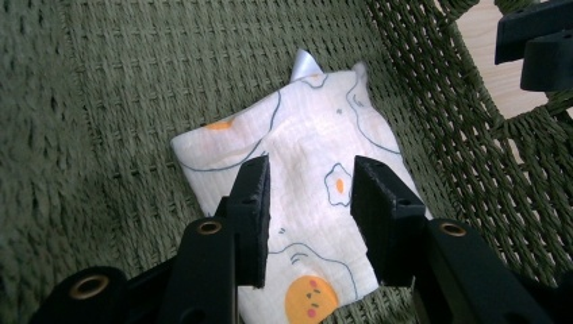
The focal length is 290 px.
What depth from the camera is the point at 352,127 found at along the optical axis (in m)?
0.220

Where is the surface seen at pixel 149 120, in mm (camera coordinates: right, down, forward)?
(-90, -27, 192)

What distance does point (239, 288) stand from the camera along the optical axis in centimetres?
16.6

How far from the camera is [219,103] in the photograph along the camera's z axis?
0.695ft

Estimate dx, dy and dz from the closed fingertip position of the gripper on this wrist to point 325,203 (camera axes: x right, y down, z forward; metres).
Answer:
(0.016, 0.020, 0.080)

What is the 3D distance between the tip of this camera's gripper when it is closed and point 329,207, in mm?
86

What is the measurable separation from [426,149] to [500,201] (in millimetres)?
69

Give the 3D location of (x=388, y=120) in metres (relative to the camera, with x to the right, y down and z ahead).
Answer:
(0.089, -0.036, 0.256)

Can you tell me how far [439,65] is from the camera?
23.1 cm

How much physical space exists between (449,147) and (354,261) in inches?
5.10

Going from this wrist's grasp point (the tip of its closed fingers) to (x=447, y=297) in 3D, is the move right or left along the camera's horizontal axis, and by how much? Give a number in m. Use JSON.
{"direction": "right", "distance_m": 0.022}

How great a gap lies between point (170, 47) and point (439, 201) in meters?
0.246

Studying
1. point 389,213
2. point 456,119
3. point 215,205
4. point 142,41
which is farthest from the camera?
point 456,119

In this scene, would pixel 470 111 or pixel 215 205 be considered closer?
pixel 215 205

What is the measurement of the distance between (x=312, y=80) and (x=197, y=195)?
0.116 m

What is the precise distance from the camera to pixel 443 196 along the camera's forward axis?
9.83 inches

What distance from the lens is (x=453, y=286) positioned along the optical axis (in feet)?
0.179

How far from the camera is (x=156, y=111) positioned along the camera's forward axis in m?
0.195

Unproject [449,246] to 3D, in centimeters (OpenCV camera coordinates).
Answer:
(3.5, 1.8, 6.3)

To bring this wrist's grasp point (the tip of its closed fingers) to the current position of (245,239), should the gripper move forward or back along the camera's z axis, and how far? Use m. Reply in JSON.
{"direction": "back", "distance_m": 0.039}

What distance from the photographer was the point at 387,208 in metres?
0.076

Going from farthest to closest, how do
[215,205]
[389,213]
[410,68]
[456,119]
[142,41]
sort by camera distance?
1. [410,68]
2. [456,119]
3. [142,41]
4. [215,205]
5. [389,213]

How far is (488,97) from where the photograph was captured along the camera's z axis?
8.05 inches

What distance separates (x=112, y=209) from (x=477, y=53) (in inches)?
15.52

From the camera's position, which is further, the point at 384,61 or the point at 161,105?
the point at 384,61

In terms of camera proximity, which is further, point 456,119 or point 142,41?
point 456,119

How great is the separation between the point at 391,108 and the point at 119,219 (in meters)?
0.226
